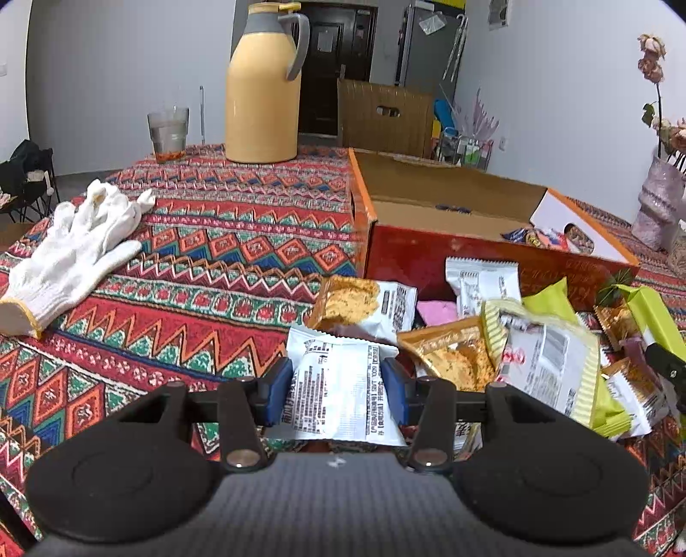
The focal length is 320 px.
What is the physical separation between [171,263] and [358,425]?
0.235 m

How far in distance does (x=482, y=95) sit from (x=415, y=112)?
1.392 metres

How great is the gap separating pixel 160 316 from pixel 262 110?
1.390ft

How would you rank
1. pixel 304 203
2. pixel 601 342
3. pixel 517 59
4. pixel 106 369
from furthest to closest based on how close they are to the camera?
pixel 517 59 > pixel 304 203 > pixel 601 342 > pixel 106 369

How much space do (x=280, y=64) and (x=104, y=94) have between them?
121.63 inches

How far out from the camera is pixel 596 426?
0.426 feet

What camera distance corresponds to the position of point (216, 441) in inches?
5.72

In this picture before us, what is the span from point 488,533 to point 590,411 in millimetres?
156

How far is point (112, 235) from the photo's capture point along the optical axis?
0.274 meters

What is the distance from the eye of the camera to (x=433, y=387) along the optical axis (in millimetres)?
99

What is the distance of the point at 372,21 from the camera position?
340.2cm

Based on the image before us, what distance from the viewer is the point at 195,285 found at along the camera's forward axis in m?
0.249

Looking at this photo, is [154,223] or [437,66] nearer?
[154,223]

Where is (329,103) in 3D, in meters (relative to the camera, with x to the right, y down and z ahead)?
(-0.129, -2.707, 4.218)

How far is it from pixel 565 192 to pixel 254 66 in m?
1.332

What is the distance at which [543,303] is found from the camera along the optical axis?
21.3 centimetres

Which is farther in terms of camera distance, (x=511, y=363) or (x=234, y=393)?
(x=511, y=363)

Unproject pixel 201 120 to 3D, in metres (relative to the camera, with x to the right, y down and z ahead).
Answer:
(-1.190, -1.448, 2.346)

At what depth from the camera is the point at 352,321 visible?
201 mm

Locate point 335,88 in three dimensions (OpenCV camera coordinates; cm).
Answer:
(-4.0, -291.0, 407.0)

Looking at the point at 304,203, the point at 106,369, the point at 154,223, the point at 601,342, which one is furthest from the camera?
the point at 304,203

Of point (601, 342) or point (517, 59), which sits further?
point (517, 59)

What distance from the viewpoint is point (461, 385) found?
0.163m
